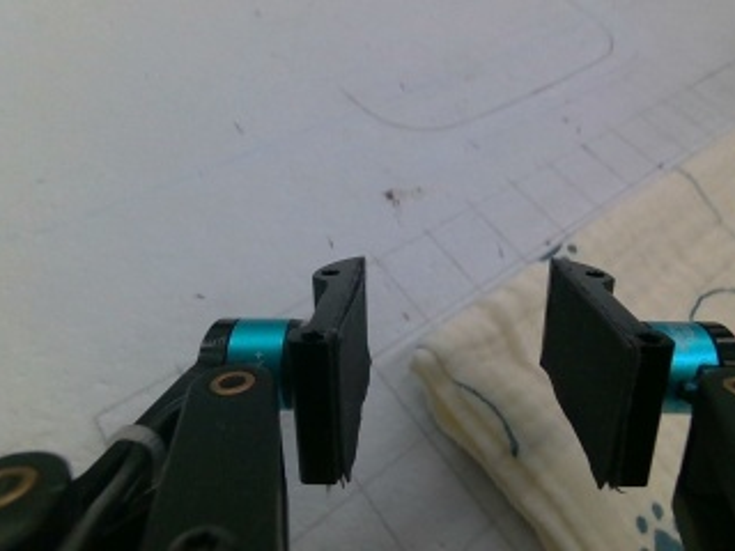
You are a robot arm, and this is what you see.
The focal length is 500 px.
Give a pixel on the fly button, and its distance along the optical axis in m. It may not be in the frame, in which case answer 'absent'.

absent

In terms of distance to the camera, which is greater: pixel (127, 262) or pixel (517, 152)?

pixel (517, 152)

